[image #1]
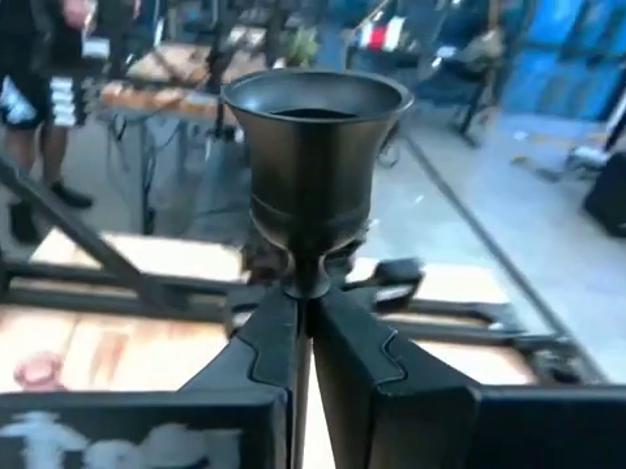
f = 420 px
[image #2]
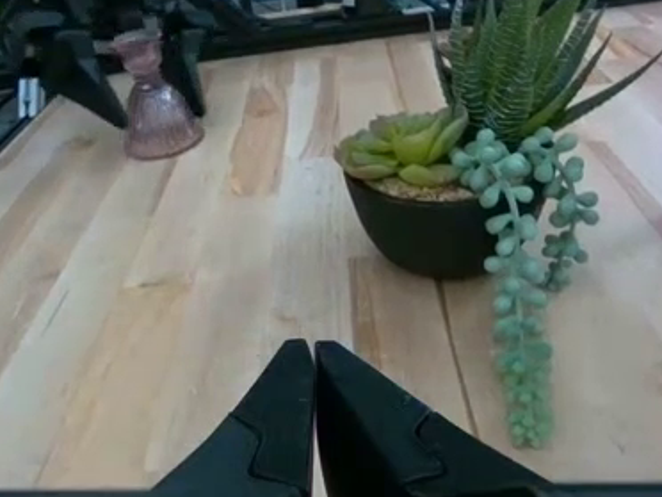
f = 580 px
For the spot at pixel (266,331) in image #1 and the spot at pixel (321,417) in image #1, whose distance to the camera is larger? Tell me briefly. My answer is the spot at pixel (321,417) in image #1.
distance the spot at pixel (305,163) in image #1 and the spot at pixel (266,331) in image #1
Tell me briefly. About 1.3 inches apart.
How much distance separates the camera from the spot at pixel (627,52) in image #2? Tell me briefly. That's 21.4 inches.
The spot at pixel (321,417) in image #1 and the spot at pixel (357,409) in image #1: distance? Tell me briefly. It's about 17.4 inches.
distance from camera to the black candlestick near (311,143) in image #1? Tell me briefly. Somewhere near 3.1 inches.
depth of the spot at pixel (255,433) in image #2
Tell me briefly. Maybe 2.7 inches.
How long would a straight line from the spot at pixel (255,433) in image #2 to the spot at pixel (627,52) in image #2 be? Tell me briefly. Estimated: 22.8 inches.
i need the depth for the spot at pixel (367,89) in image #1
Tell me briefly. Approximately 4.0 inches.
